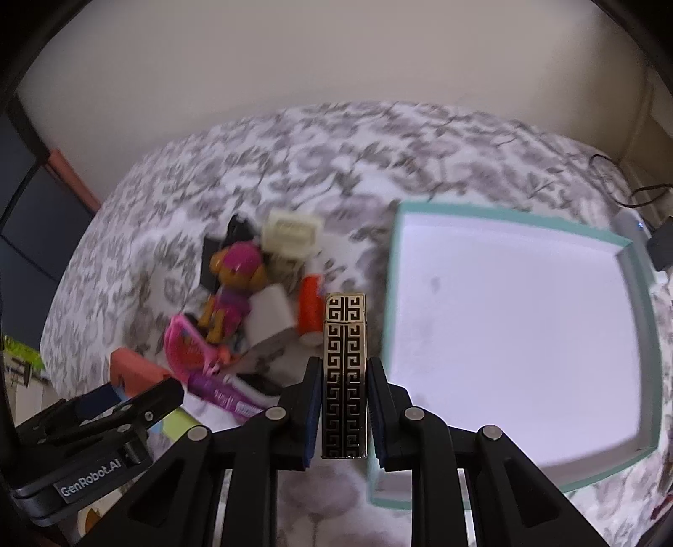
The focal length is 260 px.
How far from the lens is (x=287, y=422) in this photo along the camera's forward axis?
0.246ft

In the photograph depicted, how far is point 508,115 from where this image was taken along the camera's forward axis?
0.31m

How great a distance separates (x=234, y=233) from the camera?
241mm

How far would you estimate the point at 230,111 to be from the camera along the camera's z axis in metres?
0.44

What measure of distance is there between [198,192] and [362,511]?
0.44 meters

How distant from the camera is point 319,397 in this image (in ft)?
0.33

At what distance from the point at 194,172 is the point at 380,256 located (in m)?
0.39

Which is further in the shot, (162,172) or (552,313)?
(162,172)

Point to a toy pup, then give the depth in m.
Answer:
[236,278], 0.185 m

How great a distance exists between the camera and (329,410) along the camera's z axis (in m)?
0.10

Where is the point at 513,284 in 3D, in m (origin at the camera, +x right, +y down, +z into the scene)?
(0.147, -0.011, 0.186)

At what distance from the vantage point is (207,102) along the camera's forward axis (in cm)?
42.6

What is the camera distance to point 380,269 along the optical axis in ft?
0.72

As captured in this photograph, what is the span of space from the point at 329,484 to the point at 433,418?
129 millimetres

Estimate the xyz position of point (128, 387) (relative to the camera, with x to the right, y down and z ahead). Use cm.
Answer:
(-14.7, 6.3, 12.6)

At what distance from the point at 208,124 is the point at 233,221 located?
0.48 metres

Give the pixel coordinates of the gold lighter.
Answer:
[344, 379]

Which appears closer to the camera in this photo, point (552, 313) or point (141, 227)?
point (552, 313)

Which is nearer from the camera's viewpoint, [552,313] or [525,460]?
[525,460]
